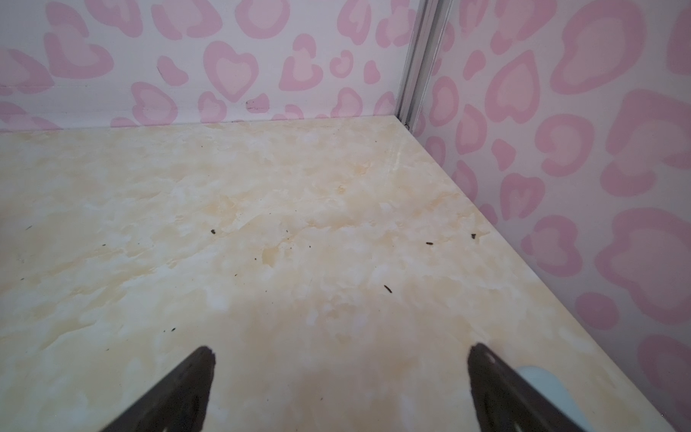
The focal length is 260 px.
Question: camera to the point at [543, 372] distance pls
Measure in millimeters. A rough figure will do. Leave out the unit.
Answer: 153

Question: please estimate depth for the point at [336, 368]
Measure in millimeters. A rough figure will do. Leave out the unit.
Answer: 173

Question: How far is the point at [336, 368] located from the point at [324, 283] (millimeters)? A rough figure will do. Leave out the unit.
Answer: 62

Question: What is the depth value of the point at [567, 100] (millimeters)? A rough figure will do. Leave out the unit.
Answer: 264

